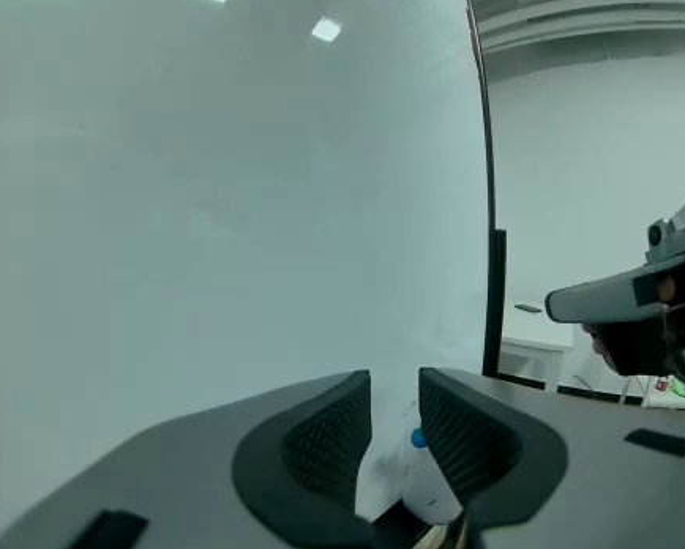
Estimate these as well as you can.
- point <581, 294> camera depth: 0.114 m
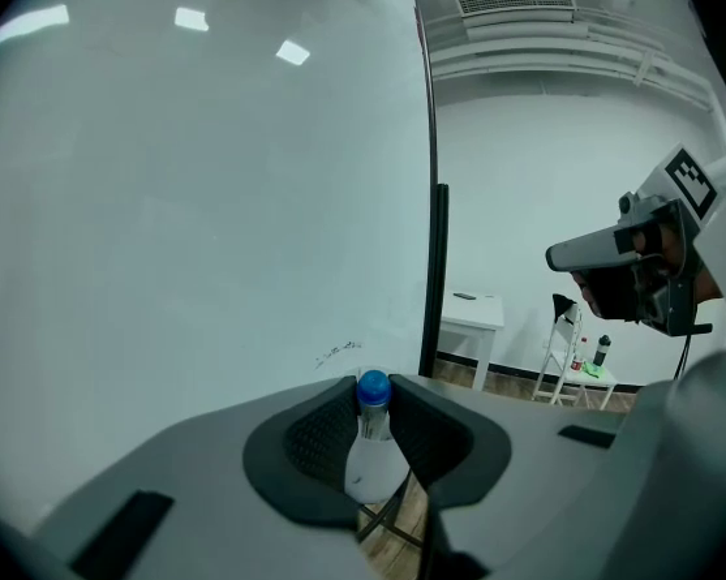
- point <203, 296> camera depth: 0.078 m
